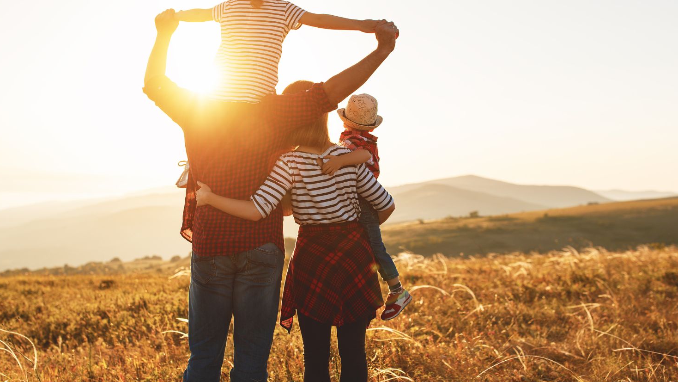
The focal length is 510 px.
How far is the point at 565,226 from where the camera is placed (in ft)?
165

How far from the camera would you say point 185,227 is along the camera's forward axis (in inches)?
132

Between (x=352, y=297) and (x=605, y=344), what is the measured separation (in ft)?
10.3

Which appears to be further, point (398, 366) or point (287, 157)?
point (398, 366)

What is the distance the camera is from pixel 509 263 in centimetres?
1114

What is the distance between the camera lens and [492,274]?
917 centimetres

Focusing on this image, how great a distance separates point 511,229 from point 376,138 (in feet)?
152

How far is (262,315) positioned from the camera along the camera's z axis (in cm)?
307

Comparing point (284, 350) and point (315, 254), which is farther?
point (284, 350)

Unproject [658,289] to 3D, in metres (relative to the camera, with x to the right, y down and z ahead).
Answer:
(4.86, 1.50, 7.38)

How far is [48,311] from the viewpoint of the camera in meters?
7.58

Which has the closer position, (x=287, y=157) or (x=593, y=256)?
(x=287, y=157)

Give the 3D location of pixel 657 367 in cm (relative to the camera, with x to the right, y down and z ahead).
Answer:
(278, 154, 422)

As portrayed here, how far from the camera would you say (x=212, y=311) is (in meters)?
3.06

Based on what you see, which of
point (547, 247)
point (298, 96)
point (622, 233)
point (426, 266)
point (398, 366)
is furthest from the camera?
point (622, 233)

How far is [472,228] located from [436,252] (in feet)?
37.8

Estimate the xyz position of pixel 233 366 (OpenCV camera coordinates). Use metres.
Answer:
(-0.64, 1.08, 3.15)

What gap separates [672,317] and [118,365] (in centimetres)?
615

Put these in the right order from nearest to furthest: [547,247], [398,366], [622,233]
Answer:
[398,366] → [547,247] → [622,233]

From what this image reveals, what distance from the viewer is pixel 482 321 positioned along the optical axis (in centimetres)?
602

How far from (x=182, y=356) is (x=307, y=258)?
8.10ft

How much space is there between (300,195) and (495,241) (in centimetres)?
4152

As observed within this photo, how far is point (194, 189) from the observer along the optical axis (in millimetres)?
3205
